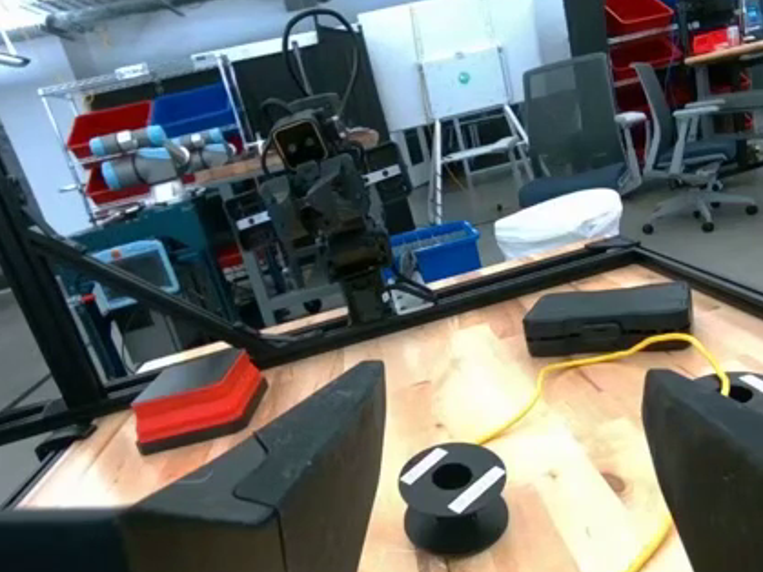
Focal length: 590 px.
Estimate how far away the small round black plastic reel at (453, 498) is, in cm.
36.7
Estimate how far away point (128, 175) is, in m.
2.363
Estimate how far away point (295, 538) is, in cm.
6.3
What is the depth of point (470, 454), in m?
0.387
